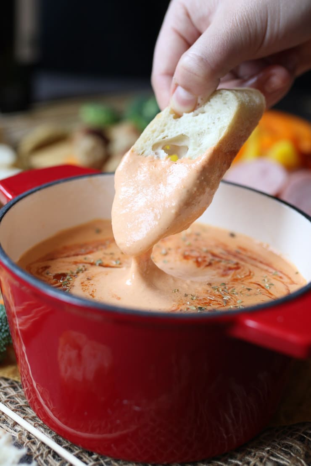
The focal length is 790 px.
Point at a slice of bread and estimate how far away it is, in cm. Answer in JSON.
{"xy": [179, 166], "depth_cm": 32.2}
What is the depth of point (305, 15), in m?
0.360
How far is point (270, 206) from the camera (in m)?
0.375
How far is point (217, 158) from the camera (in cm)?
32.2
